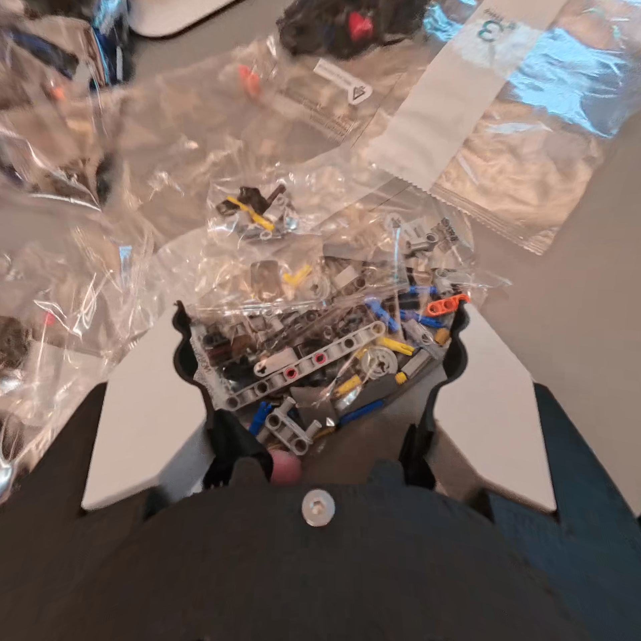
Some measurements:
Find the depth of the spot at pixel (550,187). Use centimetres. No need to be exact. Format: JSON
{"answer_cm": 17}

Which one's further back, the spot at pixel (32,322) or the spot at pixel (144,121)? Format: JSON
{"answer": "spot at pixel (144,121)"}

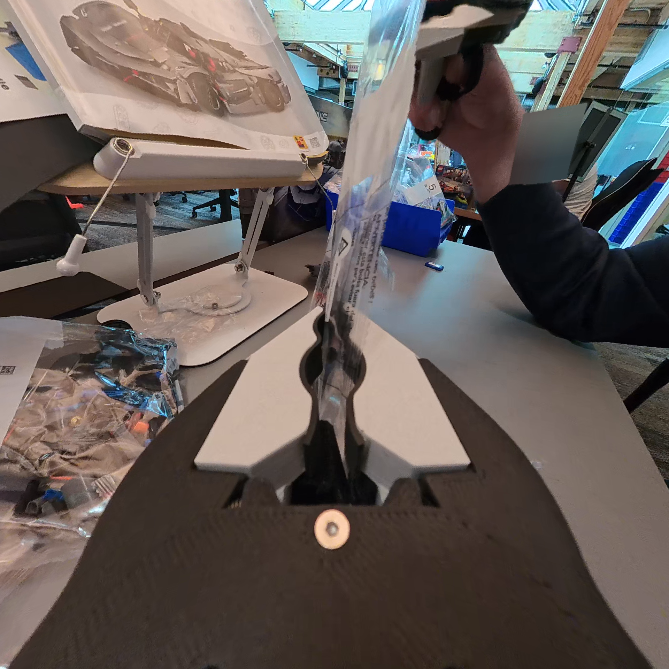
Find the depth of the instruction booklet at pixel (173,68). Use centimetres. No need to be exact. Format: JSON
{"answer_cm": 23}

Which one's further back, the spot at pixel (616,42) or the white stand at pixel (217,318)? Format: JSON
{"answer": "spot at pixel (616,42)"}

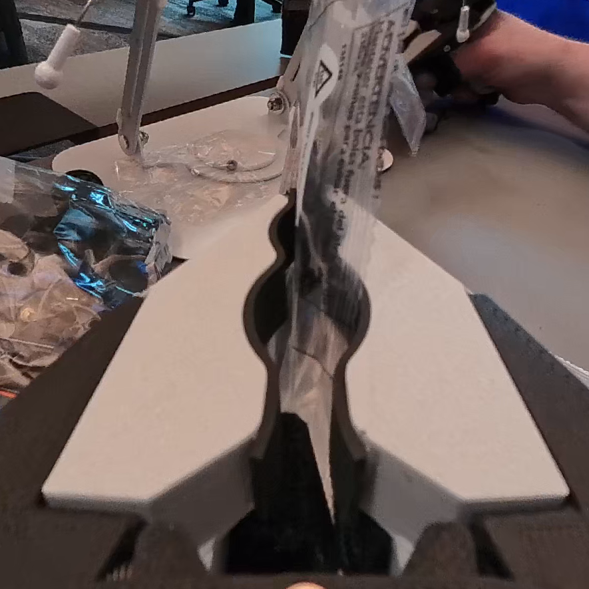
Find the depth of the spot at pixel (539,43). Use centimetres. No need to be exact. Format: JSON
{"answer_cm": 46}

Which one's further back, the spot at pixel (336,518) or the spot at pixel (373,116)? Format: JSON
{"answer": "spot at pixel (336,518)"}

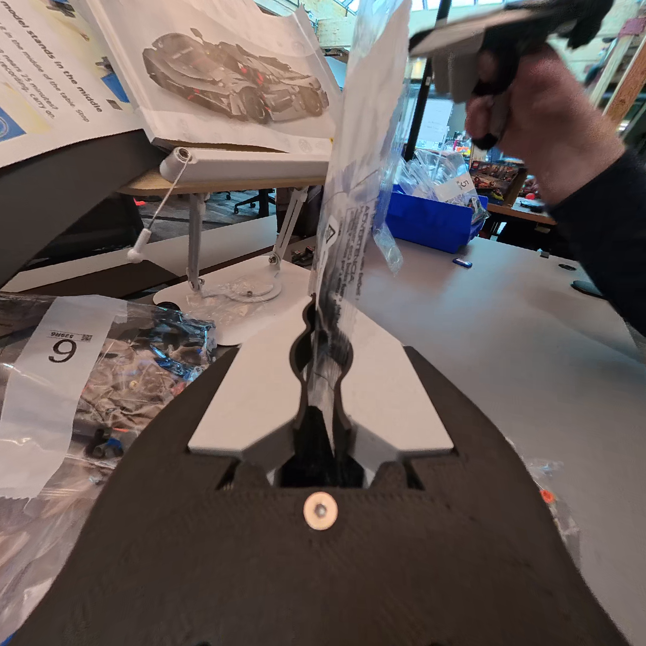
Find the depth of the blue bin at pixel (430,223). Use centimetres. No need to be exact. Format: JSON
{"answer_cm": 62}

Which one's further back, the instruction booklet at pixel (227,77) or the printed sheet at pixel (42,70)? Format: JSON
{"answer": "instruction booklet"}

